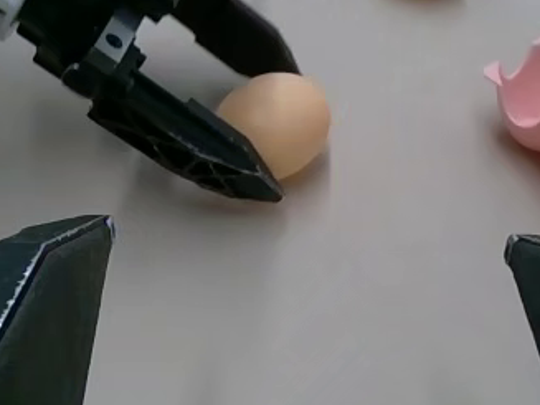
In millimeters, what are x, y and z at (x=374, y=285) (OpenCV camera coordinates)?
(37, 29, 232)

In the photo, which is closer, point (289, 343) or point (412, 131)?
point (289, 343)

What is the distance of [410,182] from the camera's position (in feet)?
0.862

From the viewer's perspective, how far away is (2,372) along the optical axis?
0.061m

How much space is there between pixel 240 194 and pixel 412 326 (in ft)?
0.252

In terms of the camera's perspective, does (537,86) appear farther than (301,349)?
Yes

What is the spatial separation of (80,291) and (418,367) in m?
0.152

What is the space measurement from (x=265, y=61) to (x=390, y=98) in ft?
0.199

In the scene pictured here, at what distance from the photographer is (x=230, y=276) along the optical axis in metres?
0.229

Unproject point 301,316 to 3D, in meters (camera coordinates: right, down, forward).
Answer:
(0.011, 0.039, 0.222)

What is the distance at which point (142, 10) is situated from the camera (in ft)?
0.733

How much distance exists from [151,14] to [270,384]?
13.1cm

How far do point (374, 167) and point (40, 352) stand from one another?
21.0 cm

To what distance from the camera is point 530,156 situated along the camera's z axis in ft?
0.908

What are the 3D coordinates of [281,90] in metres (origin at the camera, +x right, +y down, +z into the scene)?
(0.004, -0.042, 0.244)

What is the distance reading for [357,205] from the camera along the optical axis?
253mm

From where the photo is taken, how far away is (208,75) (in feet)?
0.959

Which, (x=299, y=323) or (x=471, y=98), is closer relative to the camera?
(x=299, y=323)

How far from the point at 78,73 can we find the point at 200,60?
93 mm

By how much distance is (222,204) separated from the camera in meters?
0.249

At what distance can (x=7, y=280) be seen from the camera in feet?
0.225
